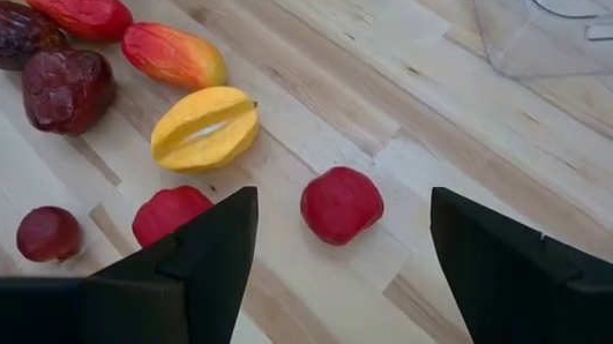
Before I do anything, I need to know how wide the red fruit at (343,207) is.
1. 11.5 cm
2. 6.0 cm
2.
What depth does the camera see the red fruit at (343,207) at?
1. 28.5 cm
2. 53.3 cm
1.
